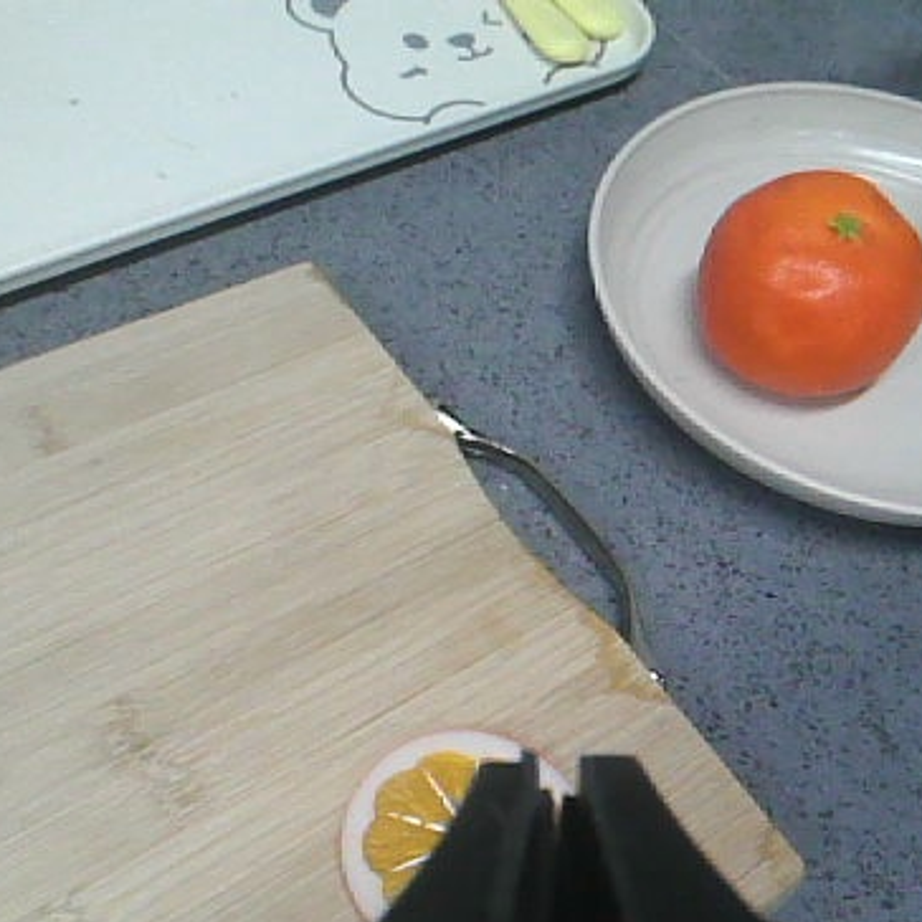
Input: What is the distance between the camera and the orange located at (816, 279)?
Output: 37.0 centimeters
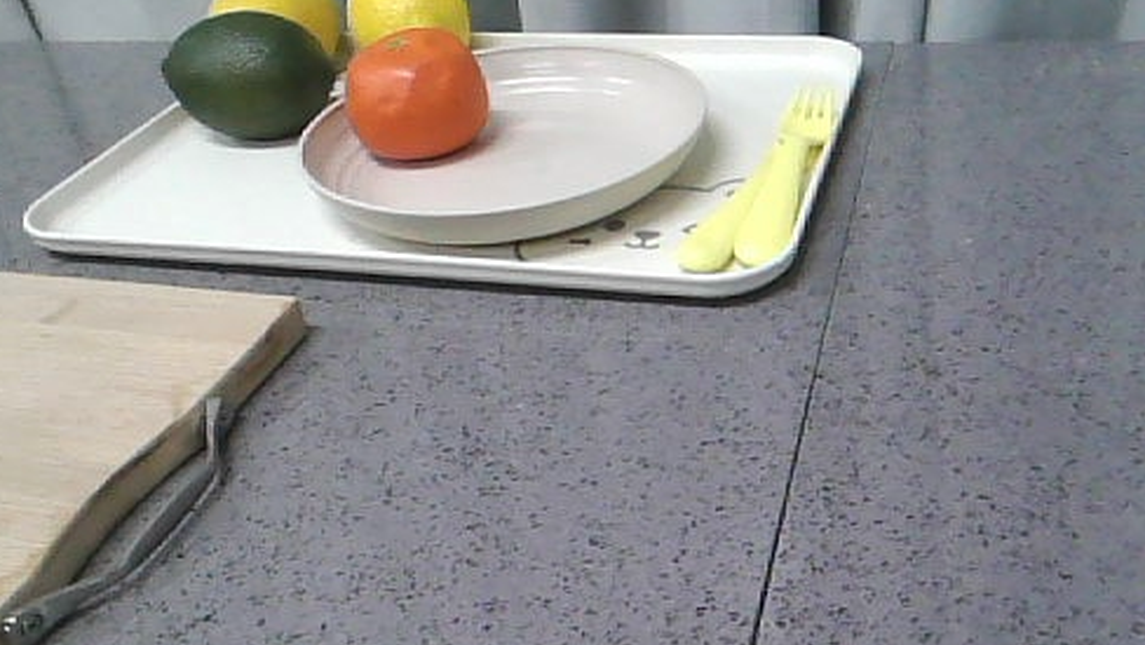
Input: What is the distance between the camera and the plate located at (594, 125)?
Output: 62.2 centimeters
